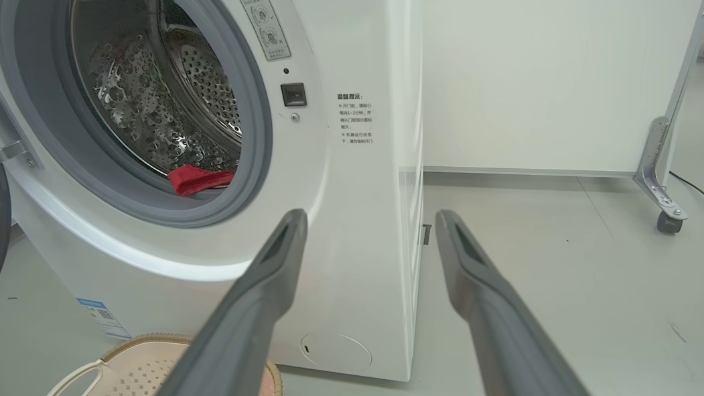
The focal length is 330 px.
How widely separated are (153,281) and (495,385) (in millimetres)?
515

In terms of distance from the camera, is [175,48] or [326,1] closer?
[326,1]

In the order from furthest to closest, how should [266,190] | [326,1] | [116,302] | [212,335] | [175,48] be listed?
[175,48] → [116,302] → [266,190] → [326,1] → [212,335]

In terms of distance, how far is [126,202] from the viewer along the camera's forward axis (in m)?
0.421

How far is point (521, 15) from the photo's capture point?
2.224 ft

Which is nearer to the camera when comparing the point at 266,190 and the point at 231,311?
the point at 231,311

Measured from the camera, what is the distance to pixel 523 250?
0.725m

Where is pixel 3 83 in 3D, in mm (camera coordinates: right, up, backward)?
(-393, 129, -355)

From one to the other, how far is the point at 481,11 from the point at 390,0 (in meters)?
0.592

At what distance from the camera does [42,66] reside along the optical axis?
0.362 m

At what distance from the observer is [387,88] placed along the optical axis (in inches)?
10.00

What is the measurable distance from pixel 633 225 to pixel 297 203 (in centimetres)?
82.4

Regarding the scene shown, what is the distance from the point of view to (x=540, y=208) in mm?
843

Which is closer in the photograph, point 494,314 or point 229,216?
point 494,314

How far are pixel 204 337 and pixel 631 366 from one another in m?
0.669

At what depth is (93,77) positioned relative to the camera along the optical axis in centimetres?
45.0

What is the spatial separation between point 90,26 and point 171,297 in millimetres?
389

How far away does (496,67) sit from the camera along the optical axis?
749 millimetres

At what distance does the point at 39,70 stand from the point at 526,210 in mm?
951

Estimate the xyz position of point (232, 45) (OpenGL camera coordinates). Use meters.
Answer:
(-0.100, 0.128, -0.274)

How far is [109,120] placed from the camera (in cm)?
46.1

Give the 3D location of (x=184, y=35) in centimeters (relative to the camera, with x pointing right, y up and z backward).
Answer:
(-33.0, 31.9, -63.8)

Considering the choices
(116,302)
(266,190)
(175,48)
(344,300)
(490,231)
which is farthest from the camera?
(490,231)
